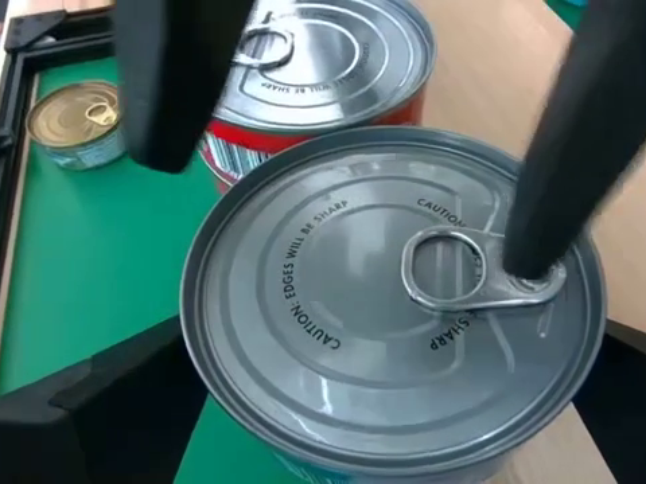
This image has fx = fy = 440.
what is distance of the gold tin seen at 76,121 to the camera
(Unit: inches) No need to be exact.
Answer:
Approx. 16 inches
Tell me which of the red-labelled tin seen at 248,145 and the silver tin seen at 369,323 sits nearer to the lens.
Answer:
The silver tin
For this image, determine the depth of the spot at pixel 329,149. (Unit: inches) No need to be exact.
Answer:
Approx. 4 inches
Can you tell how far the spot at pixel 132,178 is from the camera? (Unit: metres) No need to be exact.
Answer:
Approx. 0.39 metres
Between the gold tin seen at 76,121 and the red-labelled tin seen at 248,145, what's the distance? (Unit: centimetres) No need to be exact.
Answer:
Approx. 35 centimetres
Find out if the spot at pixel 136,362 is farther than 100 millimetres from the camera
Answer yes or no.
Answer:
No
